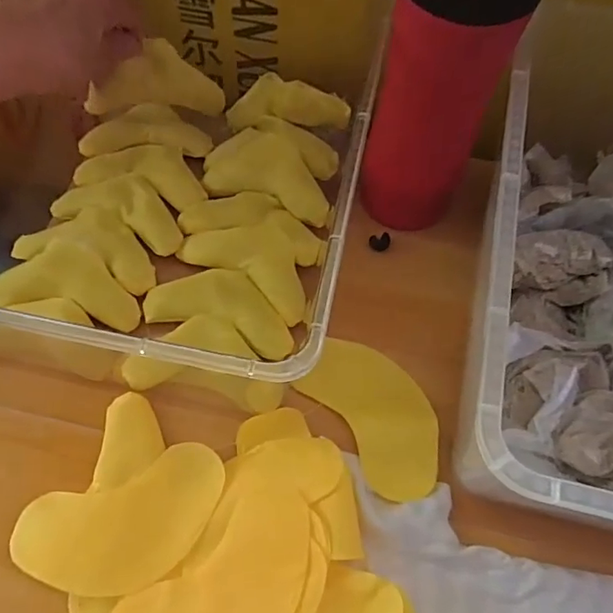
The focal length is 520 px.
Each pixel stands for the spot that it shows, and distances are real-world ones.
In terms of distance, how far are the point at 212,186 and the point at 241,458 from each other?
0.215 m

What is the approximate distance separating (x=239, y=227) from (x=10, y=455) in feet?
0.721

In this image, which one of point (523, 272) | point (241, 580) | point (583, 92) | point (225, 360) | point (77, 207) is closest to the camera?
point (225, 360)

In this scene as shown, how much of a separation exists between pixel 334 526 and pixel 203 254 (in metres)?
0.212

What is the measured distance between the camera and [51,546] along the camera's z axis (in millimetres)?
289

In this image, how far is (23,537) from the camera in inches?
11.48

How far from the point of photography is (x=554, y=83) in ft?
2.317

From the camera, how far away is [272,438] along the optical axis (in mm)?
327

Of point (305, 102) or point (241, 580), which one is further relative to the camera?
point (305, 102)

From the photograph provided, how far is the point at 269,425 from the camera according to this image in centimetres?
33.0

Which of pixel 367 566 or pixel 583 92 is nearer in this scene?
pixel 367 566

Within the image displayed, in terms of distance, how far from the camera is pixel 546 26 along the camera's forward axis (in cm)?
68.7

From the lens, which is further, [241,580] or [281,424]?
[281,424]

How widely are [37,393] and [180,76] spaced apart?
26.2 centimetres

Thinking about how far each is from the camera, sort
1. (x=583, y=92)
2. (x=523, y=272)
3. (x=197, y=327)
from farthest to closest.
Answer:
(x=583, y=92), (x=197, y=327), (x=523, y=272)

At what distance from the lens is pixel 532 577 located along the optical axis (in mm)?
294

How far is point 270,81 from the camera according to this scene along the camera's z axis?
40.9cm

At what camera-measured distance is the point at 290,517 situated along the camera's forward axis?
293 mm

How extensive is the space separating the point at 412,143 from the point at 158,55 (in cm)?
20.6

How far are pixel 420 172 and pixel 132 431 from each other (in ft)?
0.863

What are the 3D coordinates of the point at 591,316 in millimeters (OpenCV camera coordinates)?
(172, 6, 320)

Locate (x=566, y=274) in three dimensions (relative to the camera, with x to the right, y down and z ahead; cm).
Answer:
(16.1, -1.9, 32.8)

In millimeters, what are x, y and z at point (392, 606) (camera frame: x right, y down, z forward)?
(46, 160, 272)
